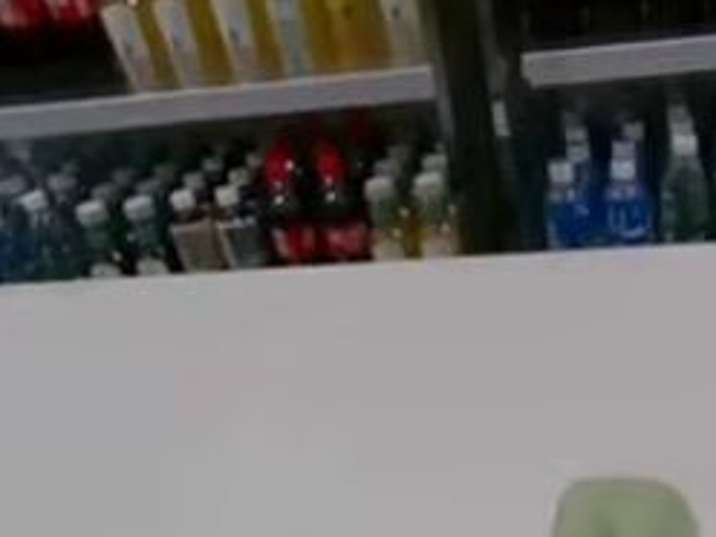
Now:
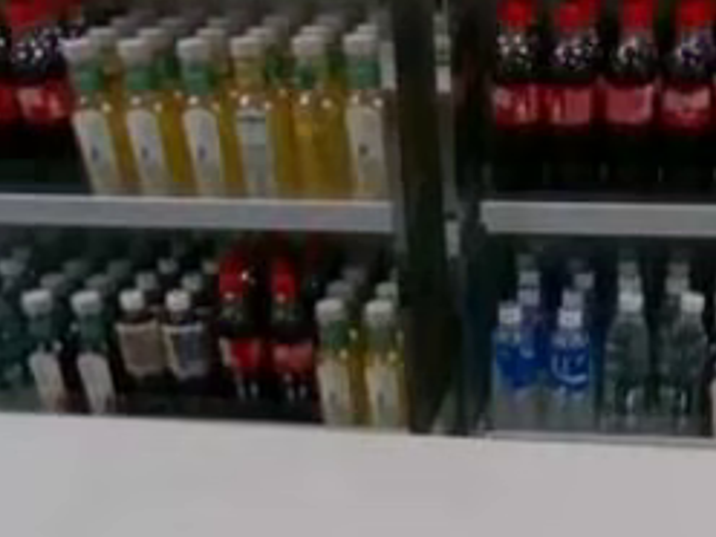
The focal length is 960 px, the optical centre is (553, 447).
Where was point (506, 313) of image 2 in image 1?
[557, 170]
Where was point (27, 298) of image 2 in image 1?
[81, 210]
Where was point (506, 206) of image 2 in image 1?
[547, 57]
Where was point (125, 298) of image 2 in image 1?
[176, 199]
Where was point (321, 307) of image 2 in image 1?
[370, 185]
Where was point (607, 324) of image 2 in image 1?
[662, 172]
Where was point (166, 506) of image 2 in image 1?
[254, 344]
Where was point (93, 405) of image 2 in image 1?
hidden
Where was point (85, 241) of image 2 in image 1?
[129, 149]
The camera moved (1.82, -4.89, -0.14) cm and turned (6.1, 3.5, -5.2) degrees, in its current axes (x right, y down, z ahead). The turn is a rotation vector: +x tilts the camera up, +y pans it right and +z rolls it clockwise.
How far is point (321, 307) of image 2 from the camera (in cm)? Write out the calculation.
Same point in image 1: (370, 185)
Lens distortion: small
Without the rotation = (370, 185) rotated by (-6.1, -3.5, 5.2) degrees = (333, 272)
Shift in y = 272 - 307 = -35 px
Pixels from centre = 272 - 447 = -175 px
Depth = (focal length * move down - pixels from centre * move ahead) / shift = (960 * (-4.89) - (-175) * (-0.14)) / (-35) = (-4694.4 - 24.5) / (-35) = -4718.9 / (-35) = 134.8 cm
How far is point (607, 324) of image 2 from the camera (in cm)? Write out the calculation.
Same point in image 1: (662, 172)
Lens distortion: small
Without the rotation = (662, 172) rotated by (-6.1, -3.5, 5.2) degrees = (620, 289)
Shift in y = 289 - 324 = -35 px
Pixels from centre = 289 - 447 = -158 px
Depth = (focal length * move down - pixels from centre * move ahead) / shift = (960 * (-4.89) - (-158) * (-0.14)) / (-35) = (-4694.4 - 22.12) / (-35) = -4716.52 / (-35) = 134.8 cm
